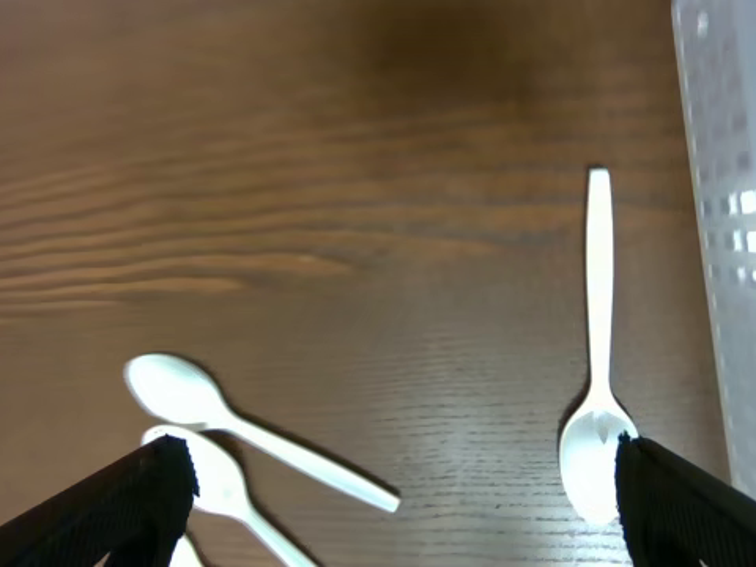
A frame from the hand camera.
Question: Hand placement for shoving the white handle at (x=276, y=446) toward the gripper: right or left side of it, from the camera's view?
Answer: left

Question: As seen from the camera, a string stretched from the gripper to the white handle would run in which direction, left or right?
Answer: left

